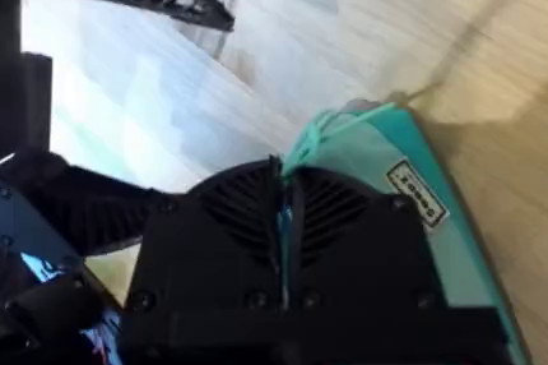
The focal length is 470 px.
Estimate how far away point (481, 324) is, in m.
0.102
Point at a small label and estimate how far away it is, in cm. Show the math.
Pixel: (404, 178)
Edge pixels: (395, 165), (439, 222)
Size in the image = sqrt((439 - 395)**2 + (222 - 165)**2) = 72 px
Real size ~ 3.6 cm
Depth = focal length * real size / size in the image = 470 * 3.6 / 72 = 23.5 cm
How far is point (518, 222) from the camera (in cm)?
24.1
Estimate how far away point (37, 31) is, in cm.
43.3
